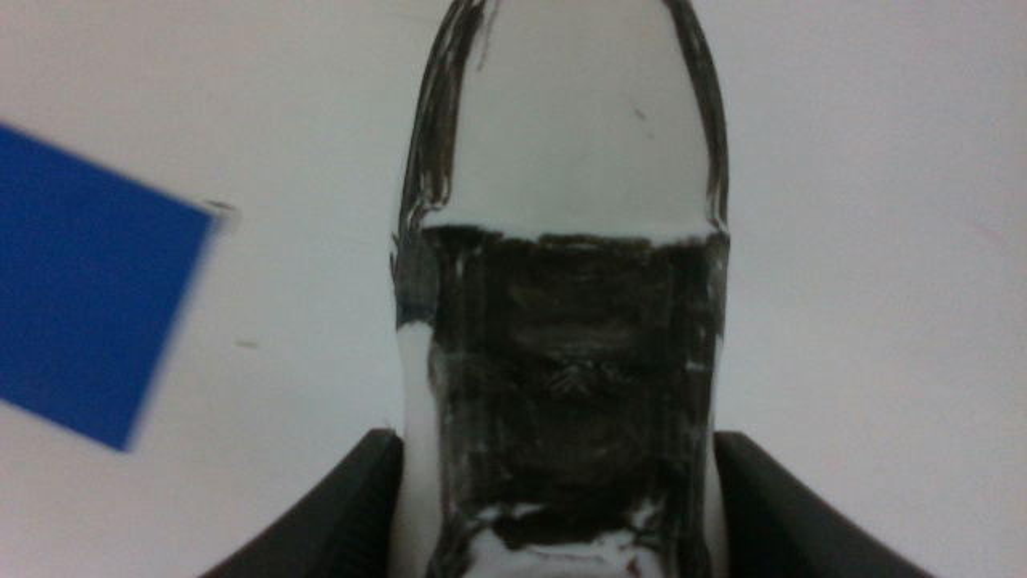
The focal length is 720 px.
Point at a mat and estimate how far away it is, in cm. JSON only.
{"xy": [81, 305], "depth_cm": 28.1}
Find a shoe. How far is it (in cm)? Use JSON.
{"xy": [560, 321], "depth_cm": 9.7}
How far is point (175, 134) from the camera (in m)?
0.289
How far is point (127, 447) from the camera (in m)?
0.280
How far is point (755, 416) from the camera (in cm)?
28.7
